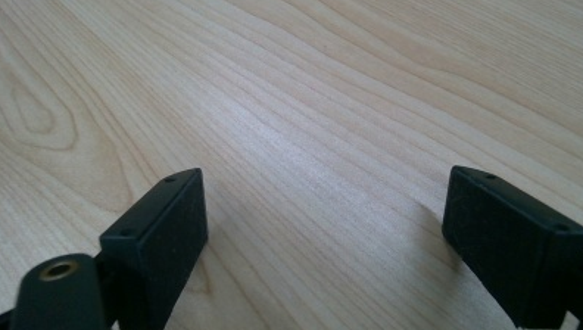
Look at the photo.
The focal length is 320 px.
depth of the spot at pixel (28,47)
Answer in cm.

Its depth is about 14.7 centimeters.

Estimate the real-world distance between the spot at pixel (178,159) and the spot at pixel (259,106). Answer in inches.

Somewhere around 1.5 inches.

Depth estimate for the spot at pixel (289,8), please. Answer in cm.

Roughly 16.0 centimeters from the viewpoint.

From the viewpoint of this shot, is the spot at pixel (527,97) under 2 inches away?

No

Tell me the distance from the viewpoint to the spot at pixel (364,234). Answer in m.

Approximately 0.105 meters.

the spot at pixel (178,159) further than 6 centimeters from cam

Yes

